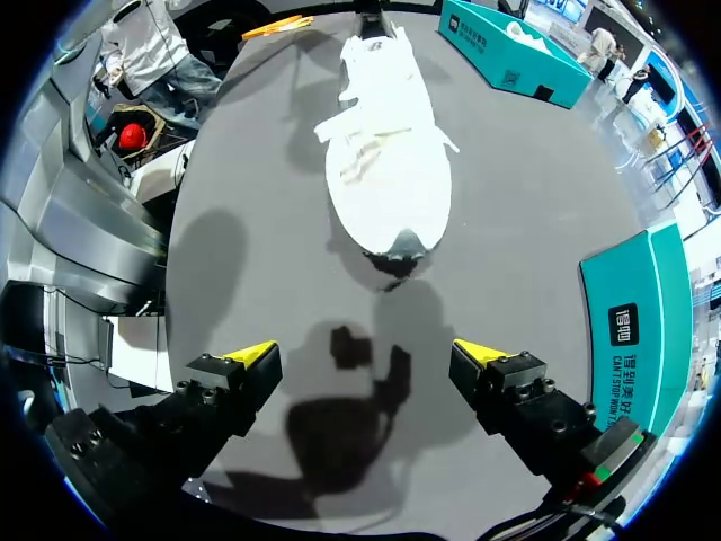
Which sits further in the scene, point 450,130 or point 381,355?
point 450,130

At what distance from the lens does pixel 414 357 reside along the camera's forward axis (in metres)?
0.234

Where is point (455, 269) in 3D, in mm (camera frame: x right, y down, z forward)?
(106, 11, 259)

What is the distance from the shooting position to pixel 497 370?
6.5 centimetres

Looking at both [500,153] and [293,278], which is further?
[500,153]

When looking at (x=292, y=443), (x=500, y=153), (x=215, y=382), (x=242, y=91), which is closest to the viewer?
(x=215, y=382)

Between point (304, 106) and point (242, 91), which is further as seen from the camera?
point (242, 91)

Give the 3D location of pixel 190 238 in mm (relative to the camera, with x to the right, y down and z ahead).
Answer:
(-248, -31, 278)

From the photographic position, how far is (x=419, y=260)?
263 millimetres

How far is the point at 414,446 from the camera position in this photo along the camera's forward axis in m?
0.203

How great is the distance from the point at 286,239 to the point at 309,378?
0.160 metres

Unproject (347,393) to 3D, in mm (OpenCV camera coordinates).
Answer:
(-17, 141, 224)

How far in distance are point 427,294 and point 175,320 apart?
0.332 meters

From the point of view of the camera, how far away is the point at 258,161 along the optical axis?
309 millimetres

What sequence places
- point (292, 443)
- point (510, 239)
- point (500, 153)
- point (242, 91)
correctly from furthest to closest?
point (242, 91) → point (500, 153) → point (510, 239) → point (292, 443)

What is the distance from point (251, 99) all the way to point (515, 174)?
0.497 meters

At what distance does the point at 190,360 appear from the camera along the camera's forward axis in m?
0.231

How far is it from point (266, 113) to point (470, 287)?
425mm

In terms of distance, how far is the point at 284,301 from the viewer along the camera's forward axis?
253mm

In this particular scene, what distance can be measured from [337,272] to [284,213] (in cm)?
10.2

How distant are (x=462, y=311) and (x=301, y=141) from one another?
0.317 meters

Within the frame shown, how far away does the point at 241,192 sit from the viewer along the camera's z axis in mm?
295

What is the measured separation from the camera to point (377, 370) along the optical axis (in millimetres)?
231
